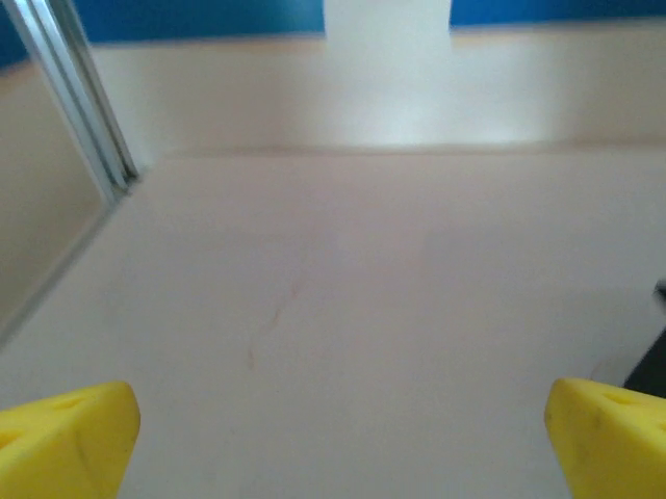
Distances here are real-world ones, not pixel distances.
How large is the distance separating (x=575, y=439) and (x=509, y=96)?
1.446 feet

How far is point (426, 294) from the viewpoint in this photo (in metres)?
0.31

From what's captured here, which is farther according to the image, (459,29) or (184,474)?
(459,29)

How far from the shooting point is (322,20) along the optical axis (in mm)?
410

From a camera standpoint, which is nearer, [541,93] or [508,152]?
[541,93]

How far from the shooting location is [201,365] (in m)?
0.27

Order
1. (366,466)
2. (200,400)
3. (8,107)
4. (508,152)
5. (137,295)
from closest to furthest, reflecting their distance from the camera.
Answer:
(366,466) → (200,400) → (137,295) → (8,107) → (508,152)

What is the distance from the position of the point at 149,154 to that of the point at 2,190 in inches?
6.95

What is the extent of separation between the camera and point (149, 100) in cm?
47.3

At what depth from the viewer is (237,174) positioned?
1.540 ft

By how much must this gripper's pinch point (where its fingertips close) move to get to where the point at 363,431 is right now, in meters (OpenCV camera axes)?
(0.016, 0.070, 0.140)

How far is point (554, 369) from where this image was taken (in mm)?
256

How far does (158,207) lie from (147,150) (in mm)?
132

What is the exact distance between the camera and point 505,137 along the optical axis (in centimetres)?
47.6

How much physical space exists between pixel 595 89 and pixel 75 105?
0.57m

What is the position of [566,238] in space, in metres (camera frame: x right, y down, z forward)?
(0.201, -0.009, 0.351)

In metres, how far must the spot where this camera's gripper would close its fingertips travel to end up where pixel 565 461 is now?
0.05

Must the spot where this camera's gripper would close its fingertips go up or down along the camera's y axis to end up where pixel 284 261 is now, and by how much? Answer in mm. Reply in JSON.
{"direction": "up", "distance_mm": 24}

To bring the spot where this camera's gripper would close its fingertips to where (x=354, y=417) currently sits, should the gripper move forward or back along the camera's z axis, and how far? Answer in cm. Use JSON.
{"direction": "forward", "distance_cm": 14.7}

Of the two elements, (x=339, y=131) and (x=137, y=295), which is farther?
(x=339, y=131)

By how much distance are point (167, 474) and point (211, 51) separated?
0.40 meters

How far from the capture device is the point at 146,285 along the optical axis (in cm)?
33.6

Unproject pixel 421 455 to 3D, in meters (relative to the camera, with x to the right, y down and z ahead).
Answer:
(0.048, 0.113, 0.221)

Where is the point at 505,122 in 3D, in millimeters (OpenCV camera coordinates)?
(196, -145, 464)

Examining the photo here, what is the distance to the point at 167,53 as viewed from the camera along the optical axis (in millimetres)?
438

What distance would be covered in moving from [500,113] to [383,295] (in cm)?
28.1

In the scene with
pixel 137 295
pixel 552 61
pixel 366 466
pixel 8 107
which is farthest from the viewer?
pixel 552 61
